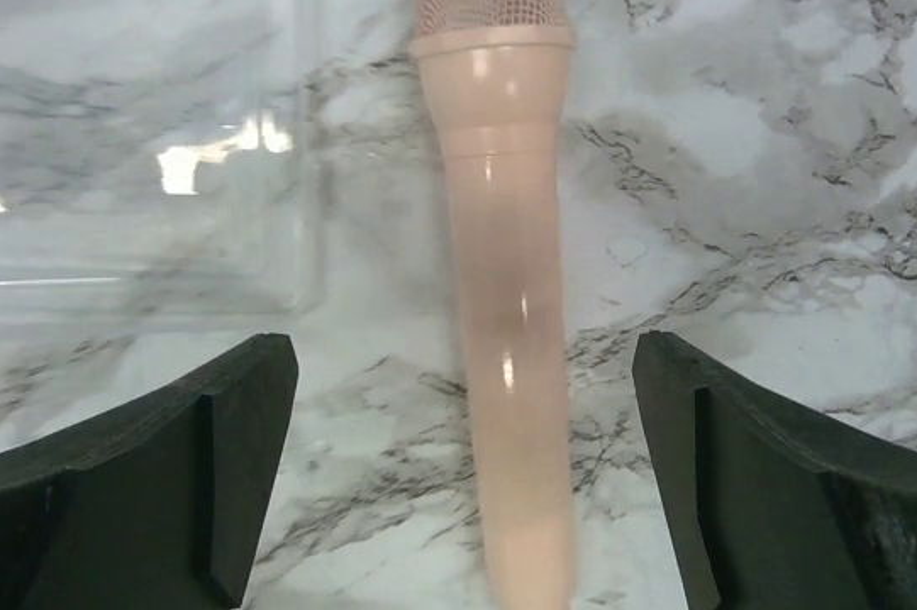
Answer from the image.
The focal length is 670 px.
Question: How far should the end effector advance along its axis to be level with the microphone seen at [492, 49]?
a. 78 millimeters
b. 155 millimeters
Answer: a

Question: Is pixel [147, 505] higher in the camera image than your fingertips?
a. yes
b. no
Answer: b

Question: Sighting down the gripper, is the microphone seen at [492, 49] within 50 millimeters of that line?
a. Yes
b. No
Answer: a

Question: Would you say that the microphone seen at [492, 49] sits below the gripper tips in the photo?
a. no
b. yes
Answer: a

